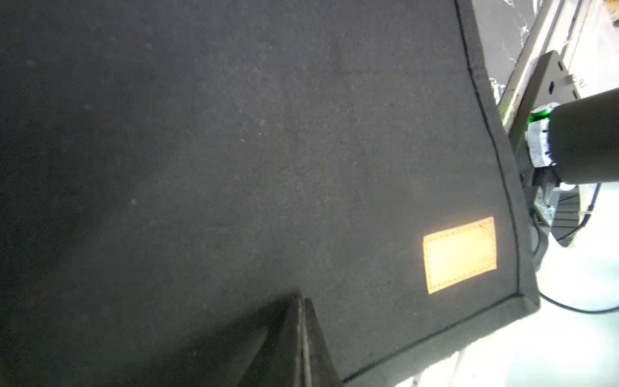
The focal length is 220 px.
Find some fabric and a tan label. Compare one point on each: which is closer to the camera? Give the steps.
Fabric: at (241, 149), depth ≈ 8.6 cm
Tan label: at (461, 249), depth ≈ 12.4 cm
Compare the depths: 8.6 < 12.4
Answer: fabric
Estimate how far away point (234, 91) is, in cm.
8.6
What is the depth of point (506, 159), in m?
0.140
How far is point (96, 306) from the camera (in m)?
0.072
